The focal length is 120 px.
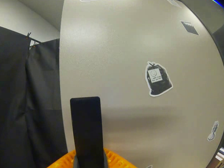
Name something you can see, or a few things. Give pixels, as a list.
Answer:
- tall pale cabinet door (140, 74)
- white wall (4, 12)

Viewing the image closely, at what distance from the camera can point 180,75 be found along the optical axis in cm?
19.5

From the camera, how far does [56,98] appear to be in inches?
17.03

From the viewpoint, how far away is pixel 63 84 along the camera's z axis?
0.574 feet

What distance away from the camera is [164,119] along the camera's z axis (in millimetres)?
180

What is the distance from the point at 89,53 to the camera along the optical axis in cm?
19.4
